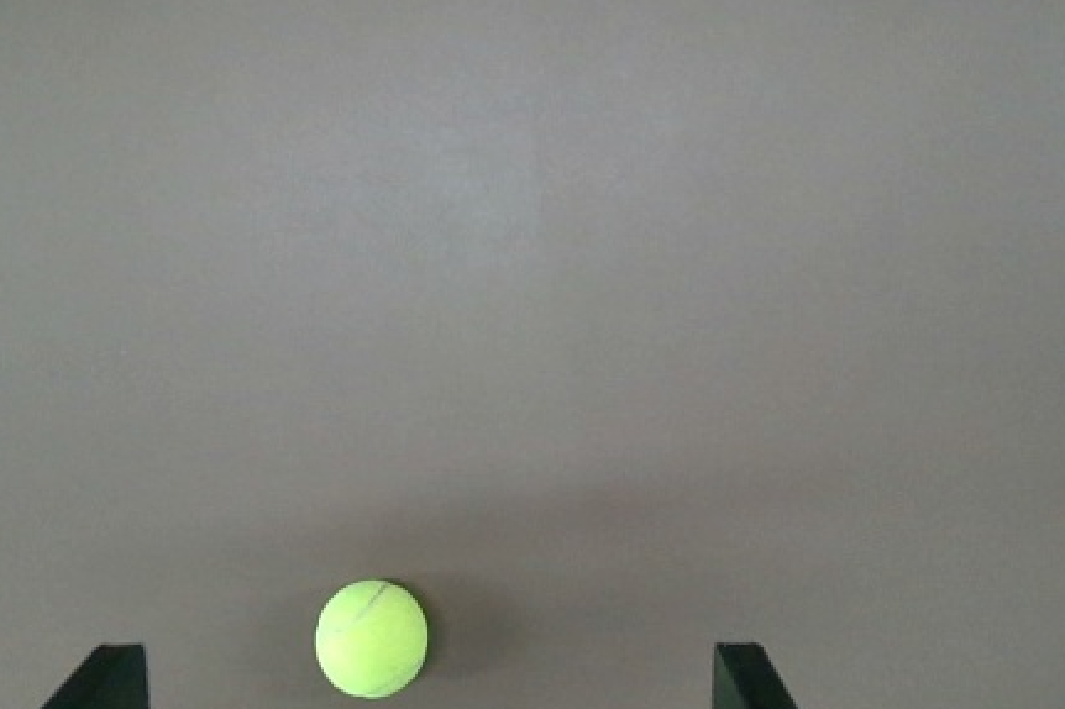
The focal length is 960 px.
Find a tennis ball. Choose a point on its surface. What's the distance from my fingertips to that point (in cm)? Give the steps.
Where the fingertips would meet: pixel (434, 664), depth ~ 16.4 cm
Tennis ball: pixel (374, 623), depth ~ 55.5 cm
Ahead = object depth - fingertip depth = 55.5 - 16.4 = 39.1 cm
Right of the fingertips ~ -5.9 cm
Down from the fingertips ~ 12.4 cm
Total distance = sqrt(ahead**2 + right**2 + down**2) = sqrt(39.1**2 + (-5.9)**2 + 12.4**2) = 41.4 cm
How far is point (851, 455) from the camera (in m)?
0.58
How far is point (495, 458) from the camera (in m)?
0.59
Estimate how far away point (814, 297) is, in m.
0.58
